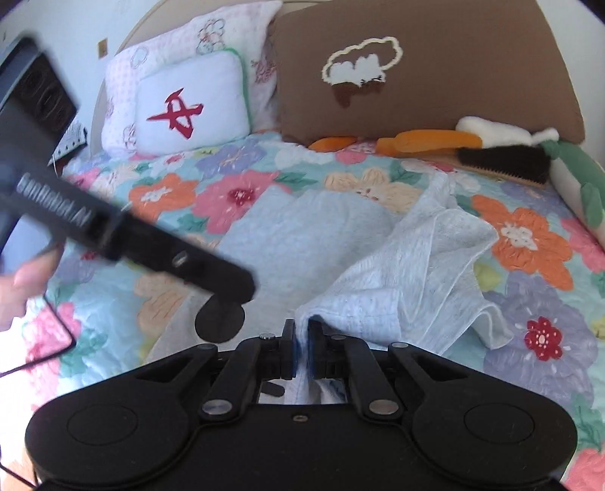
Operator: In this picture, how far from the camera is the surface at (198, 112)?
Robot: I'd say 54.1 centimeters.
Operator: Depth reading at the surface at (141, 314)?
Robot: About 24.9 centimeters from the camera.
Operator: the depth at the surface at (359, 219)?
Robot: 29.0 centimeters from the camera.
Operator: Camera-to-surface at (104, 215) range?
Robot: Close to 7.6 centimeters.
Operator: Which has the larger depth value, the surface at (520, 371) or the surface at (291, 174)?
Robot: Looks like the surface at (291, 174).
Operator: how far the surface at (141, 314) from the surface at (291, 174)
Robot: Roughly 30.7 centimeters.
